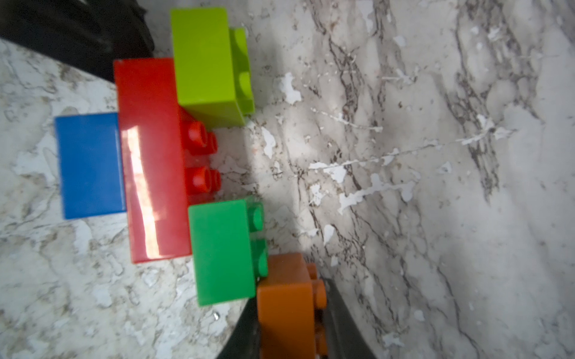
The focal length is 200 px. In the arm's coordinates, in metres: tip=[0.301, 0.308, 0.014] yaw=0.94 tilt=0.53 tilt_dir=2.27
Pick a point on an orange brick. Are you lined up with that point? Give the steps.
Orange brick: pixel (286, 307)
Where the gripper would land: (290, 293)
Offset right in the picture ≈ -0.005 m
Offset up in the picture ≈ 0.007 m, ignoring height (the point only appears below the landing spot because of the viewpoint)
Picture right, in the arm's axes = (cos(yaw), sin(yaw)) = (cos(0.94), sin(0.94)) = (0.590, 0.808)
Picture up, in the arm's axes = (-sin(yaw), cos(yaw)) = (-0.808, 0.590)
Move = offset right · picture right + offset up · picture up = -0.005 · (0.590, 0.808) + 0.007 · (-0.808, 0.590) = (-0.009, 0.000) m
New position = tip + move = (0.301, 0.308) + (-0.009, 0.000) = (0.292, 0.308) m
Length of the move = √((-0.009)² + 0.000²) = 0.009 m
Lined up (within 0.02 m)? 0.009 < 0.02, so yes
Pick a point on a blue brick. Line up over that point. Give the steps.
Blue brick: pixel (90, 164)
Where the gripper would land: (290, 293)
Offset right in the picture ≈ -0.073 m
Offset up in the picture ≈ 0.053 m
Picture right, in the arm's axes = (cos(yaw), sin(yaw)) = (cos(0.94), sin(0.94)) = (0.590, 0.808)
Picture up, in the arm's axes = (-sin(yaw), cos(yaw)) = (-0.808, 0.590)
Move = offset right · picture right + offset up · picture up = -0.073 · (0.590, 0.808) + 0.053 · (-0.808, 0.590) = (-0.086, -0.028) m
New position = tip + move = (0.301, 0.308) + (-0.086, -0.028) = (0.215, 0.280) m
Length of the move = √((-0.086)² + (-0.028)²) = 0.090 m
Lined up before moving (within 0.02 m)? 0.090 ≥ 0.02, so no
